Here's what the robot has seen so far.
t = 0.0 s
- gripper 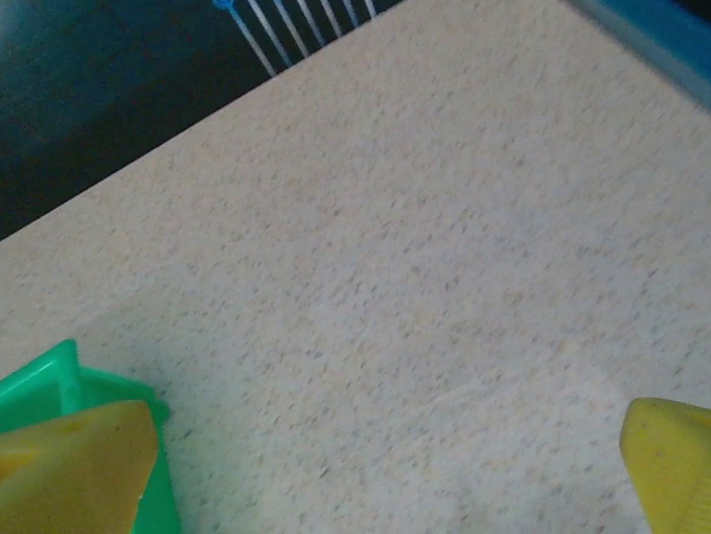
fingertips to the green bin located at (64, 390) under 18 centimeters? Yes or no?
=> No.
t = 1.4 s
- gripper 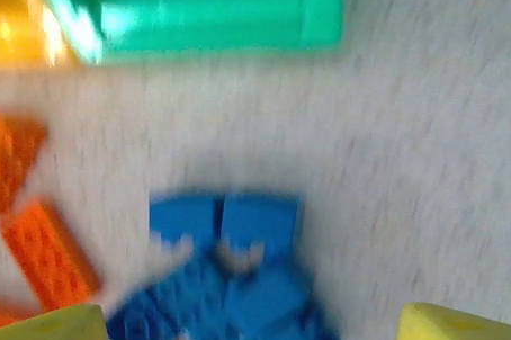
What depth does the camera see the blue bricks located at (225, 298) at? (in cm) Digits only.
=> 20.1
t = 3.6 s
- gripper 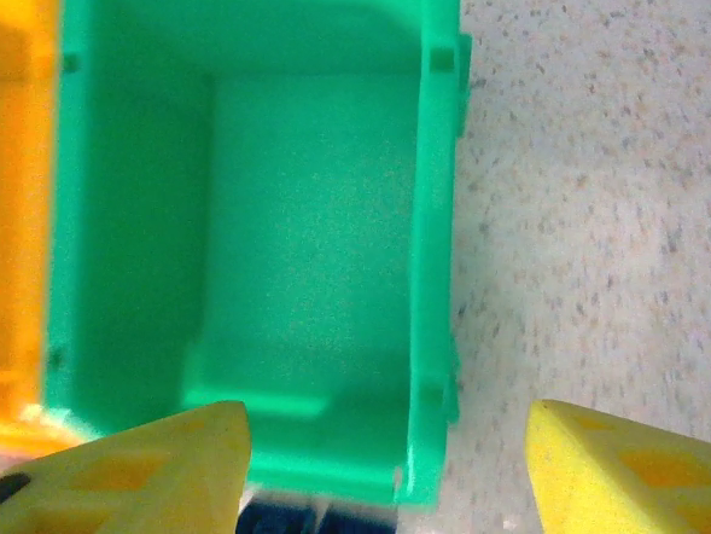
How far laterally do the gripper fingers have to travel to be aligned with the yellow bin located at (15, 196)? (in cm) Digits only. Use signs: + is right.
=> -18.1
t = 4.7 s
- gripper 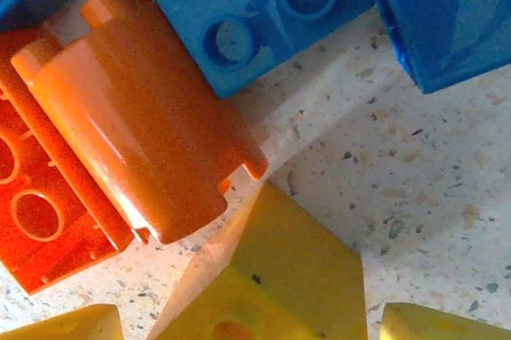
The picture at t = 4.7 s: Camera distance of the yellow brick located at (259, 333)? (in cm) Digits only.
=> 7.4
